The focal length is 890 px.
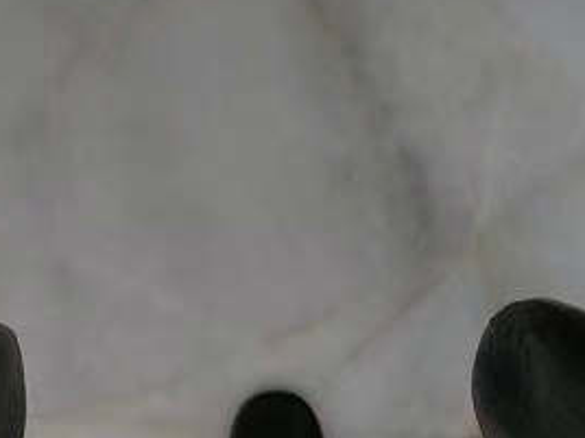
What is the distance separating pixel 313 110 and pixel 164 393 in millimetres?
244

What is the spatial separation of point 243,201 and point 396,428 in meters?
0.203

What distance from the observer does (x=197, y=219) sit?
2.205 feet

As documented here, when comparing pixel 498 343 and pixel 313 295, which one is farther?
pixel 313 295

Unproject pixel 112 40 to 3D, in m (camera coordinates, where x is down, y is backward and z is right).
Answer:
(-0.139, -0.692, -0.141)

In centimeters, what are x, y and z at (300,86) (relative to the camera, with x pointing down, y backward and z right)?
(-10.2, -69.9, 0.4)

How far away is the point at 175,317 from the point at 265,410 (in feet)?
0.314

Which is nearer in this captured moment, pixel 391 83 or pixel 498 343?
pixel 498 343

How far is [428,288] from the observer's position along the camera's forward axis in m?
0.679

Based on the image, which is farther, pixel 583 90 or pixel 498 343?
pixel 583 90

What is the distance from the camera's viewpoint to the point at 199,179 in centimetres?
67.8

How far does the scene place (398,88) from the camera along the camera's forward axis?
0.706 m

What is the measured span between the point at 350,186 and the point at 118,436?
25.6 centimetres

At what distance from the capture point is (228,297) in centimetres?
66.3

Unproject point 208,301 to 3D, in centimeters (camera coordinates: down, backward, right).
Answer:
(6.2, -66.2, -6.4)

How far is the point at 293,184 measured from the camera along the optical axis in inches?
26.93

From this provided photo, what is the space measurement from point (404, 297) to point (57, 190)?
274 mm

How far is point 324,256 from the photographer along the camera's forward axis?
676 millimetres

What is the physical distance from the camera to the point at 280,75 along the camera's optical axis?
0.699 metres

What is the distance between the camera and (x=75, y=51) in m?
0.688

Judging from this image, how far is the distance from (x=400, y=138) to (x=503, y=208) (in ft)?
0.307
